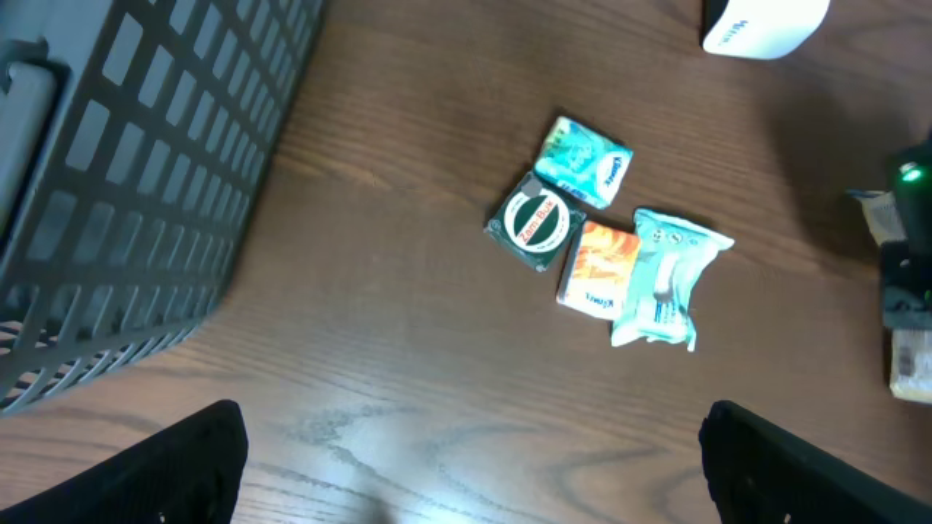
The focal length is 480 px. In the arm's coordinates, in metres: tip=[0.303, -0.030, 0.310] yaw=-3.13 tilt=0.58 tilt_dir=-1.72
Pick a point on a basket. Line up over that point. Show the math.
Basket: at (146, 189)
Going straight down, the gripper lands at: (430, 341)
Error right in the image ≈ -0.139 m
Error up in the image ≈ 0.080 m
Image right, in the arm's axes = (cos(yaw), sin(yaw)) = (cos(-3.13), sin(-3.13)) = (-1.000, -0.012)
Image up, in the arm's axes = (-sin(yaw), cos(yaw)) = (0.012, -1.000)
Move = error right × image right + error up × image up = -0.139 × (-1.000, -0.012) + 0.080 × (0.012, -1.000) = (0.140, -0.078) m
Target = tip + move = (0.303, -0.030) + (0.140, -0.078) = (0.443, -0.108) m
Length of the move = √(0.140² + (-0.078)²) = 0.160 m
Lined up already (within 0.02 m)? 0.160 ≥ 0.02, so no
